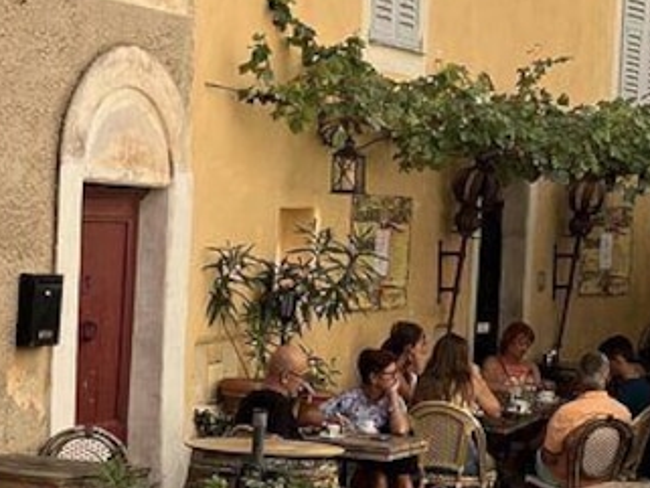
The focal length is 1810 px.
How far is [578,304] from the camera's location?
1556 cm

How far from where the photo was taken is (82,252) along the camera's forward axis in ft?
30.9

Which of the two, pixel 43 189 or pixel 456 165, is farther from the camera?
pixel 456 165

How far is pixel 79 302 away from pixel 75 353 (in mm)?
314

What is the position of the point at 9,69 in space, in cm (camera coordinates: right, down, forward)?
(-149, -82, 854)

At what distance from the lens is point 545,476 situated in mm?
10563

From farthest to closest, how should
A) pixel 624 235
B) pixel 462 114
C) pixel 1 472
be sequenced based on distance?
pixel 624 235 > pixel 462 114 > pixel 1 472

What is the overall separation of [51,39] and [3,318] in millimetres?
1397

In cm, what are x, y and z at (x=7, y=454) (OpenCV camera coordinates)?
(-149, 99, 845)

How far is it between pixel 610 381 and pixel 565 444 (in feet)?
8.92

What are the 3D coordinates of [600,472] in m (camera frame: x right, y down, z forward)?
(1.58, 1.31, 10.33)

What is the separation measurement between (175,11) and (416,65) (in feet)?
10.4

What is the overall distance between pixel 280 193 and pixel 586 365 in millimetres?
2251

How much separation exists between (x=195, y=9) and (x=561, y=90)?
5.81 metres

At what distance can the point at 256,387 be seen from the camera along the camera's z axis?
1031 cm

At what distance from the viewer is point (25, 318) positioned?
8.69 metres

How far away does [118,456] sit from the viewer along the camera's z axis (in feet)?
27.4

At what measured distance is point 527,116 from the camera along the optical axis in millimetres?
12158

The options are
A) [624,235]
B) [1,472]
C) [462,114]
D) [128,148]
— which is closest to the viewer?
[1,472]

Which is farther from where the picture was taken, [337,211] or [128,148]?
[337,211]

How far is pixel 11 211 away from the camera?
8604 millimetres

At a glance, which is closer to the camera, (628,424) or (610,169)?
(628,424)

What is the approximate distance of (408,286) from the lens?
12.9 m
